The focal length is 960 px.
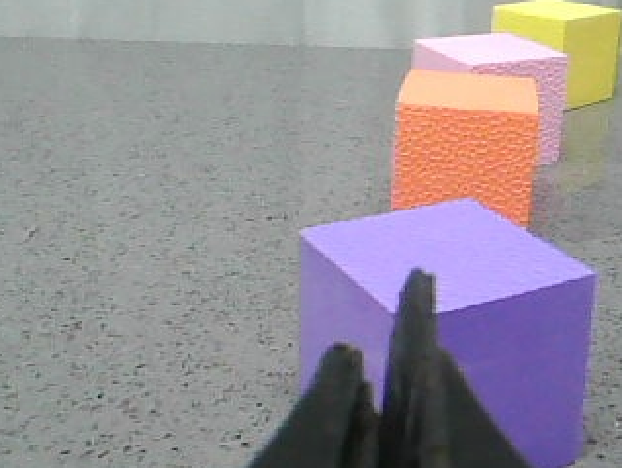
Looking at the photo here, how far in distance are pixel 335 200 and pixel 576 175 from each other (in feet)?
0.437

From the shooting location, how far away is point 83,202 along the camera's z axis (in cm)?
45.3

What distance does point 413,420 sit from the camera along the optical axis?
9.7 cm

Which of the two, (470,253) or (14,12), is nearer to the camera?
(470,253)

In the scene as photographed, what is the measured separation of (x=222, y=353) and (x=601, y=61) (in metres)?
0.389

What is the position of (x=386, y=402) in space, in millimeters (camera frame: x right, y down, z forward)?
(9, 21, 120)

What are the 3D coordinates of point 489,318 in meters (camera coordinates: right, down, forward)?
(0.044, 0.021, 0.234)

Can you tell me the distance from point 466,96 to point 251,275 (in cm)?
11.8

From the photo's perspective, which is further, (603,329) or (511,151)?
(511,151)

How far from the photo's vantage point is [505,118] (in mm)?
386

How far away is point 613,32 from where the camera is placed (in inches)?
23.88

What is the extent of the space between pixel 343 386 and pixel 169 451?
0.588 feet

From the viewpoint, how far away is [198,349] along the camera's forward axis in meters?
0.329

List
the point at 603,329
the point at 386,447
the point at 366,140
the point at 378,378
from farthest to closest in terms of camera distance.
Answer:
1. the point at 366,140
2. the point at 603,329
3. the point at 378,378
4. the point at 386,447

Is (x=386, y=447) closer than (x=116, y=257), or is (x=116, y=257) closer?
(x=386, y=447)

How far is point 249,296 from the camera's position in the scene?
36.5cm

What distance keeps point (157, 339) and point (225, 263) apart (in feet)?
0.209

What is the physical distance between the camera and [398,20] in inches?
30.07

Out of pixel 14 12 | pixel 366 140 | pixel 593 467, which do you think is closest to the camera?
pixel 593 467

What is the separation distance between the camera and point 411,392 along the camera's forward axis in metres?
0.102

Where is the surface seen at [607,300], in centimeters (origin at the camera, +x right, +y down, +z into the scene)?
(11.3, 2.6, 35.9)

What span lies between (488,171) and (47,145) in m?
0.256

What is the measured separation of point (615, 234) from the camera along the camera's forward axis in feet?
1.375
